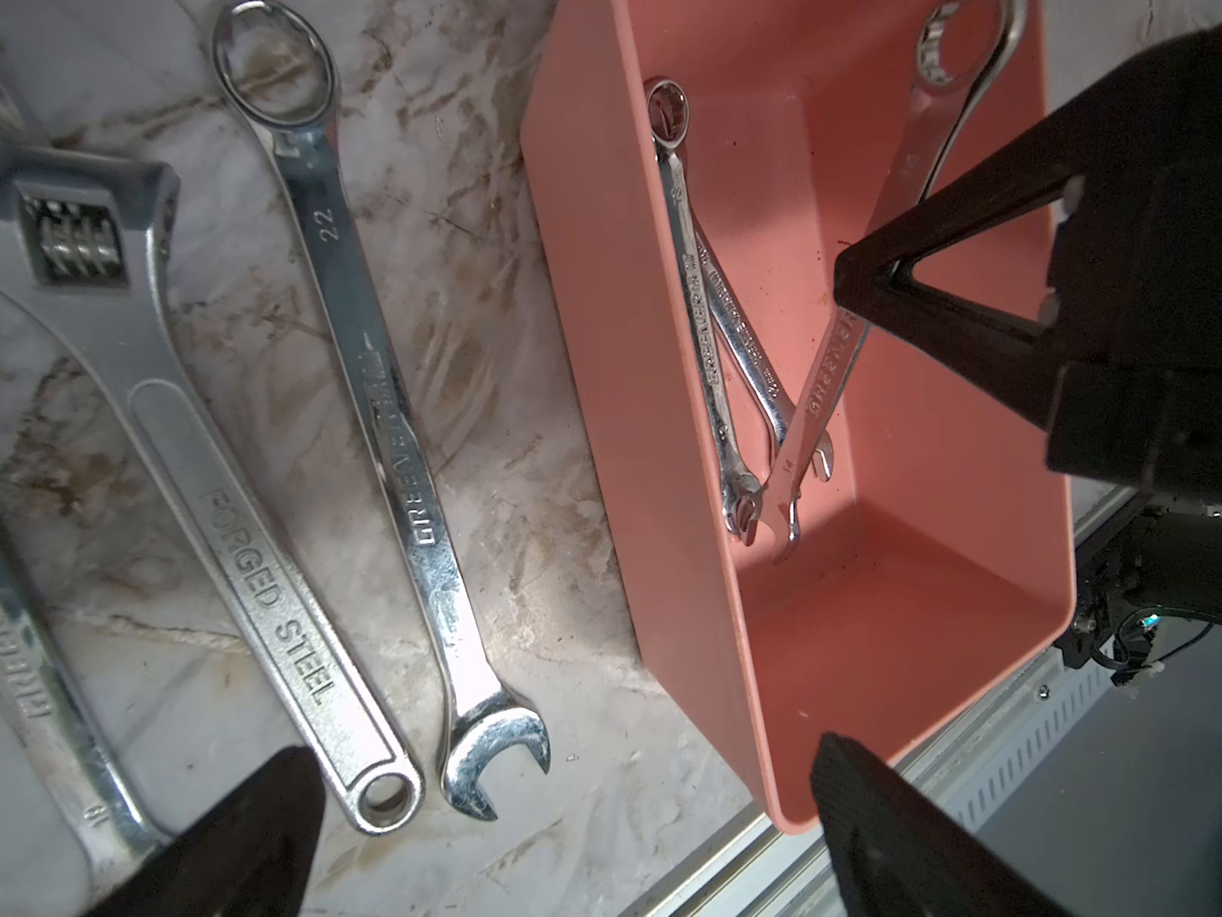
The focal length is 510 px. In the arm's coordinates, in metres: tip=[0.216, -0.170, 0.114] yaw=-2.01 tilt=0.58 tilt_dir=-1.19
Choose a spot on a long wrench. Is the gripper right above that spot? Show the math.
Long wrench: pixel (50, 221)
Where the gripper would land: (458, 609)
Error right in the image ≈ -0.102 m
Error up in the image ≈ 0.108 m
Image right, in the arm's axes = (cos(yaw), sin(yaw)) = (cos(-2.01), sin(-2.01)) = (-0.425, -0.905)
Image up, in the arm's axes = (-sin(yaw), cos(yaw)) = (0.905, -0.425)
Move = error right · image right + error up · image up = -0.102 · (-0.425, -0.905) + 0.108 · (0.905, -0.425) = (0.141, 0.046) m
New position = tip + move = (0.216, -0.170) + (0.141, 0.046) = (0.357, -0.124) m
Distance to move = √(0.141² + 0.046²) = 0.148 m
Lined up (within 0.02 m)? 0.148 ≥ 0.02, so no
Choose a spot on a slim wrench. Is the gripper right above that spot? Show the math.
Slim wrench: pixel (35, 714)
Where the gripper would land: (458, 609)
Error right in the image ≈ -0.118 m
Error up in the image ≈ -0.015 m
Image right, in the arm's axes = (cos(yaw), sin(yaw)) = (cos(-2.01), sin(-2.01)) = (-0.425, -0.905)
Image up, in the arm's axes = (-sin(yaw), cos(yaw)) = (0.905, -0.425)
Move = error right · image right + error up · image up = -0.118 · (-0.425, -0.905) + (-0.015) · (0.905, -0.425) = (0.037, 0.113) m
New position = tip + move = (0.216, -0.170) + (0.037, 0.113) = (0.253, -0.057) m
Distance to move = √(0.037² + 0.113²) = 0.119 m
Lined up (within 0.02 m)? 0.119 ≥ 0.02, so no
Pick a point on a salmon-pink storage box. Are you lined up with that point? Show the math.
Salmon-pink storage box: pixel (855, 641)
Where the gripper would land: (458, 609)
Error right in the image ≈ 0.158 m
Error up in the image ≈ -0.023 m
Image right, in the arm's axes = (cos(yaw), sin(yaw)) = (cos(-2.01), sin(-2.01)) = (-0.425, -0.905)
Image up, in the arm's axes = (-sin(yaw), cos(yaw)) = (0.905, -0.425)
Move = error right · image right + error up · image up = 0.158 · (-0.425, -0.905) + (-0.023) · (0.905, -0.425) = (-0.088, -0.133) m
New position = tip + move = (0.216, -0.170) + (-0.088, -0.133) = (0.128, -0.303) m
Distance to move = √((-0.088)² + (-0.133)²) = 0.159 m
Lined up (within 0.02 m)? 0.159 ≥ 0.02, so no
